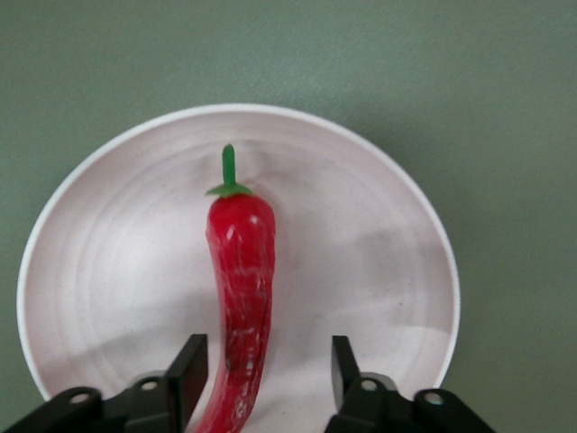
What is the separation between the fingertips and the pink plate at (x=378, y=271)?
6.4 cm, roughly.

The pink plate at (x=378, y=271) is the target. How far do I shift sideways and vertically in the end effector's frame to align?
Go 5.2 cm to the right and 3.7 cm up.

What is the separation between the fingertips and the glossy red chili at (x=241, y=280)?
4.1 cm, roughly.

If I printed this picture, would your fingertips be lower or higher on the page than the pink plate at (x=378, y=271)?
In the picture, the fingertips appear lower than the pink plate at (x=378, y=271).

